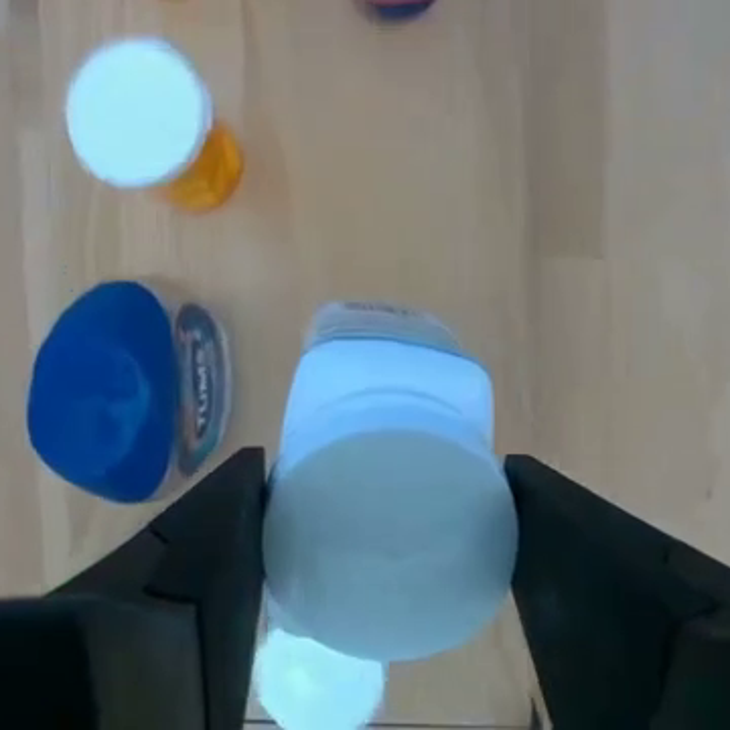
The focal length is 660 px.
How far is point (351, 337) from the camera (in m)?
0.123
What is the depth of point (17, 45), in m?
0.325
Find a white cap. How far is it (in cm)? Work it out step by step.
Position in the image: (136, 94)
Edge pixels: (97, 52), (175, 176)
Apparent size = √((175 − 97)² + (176 − 52)²) = 146 px
Physical size ≈ 4.6 cm
Distance from the camera = focal length × physical size ÷ apparent size = 660 × 4.6 ÷ 146 = 20.8 cm
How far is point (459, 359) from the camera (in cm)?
11.9
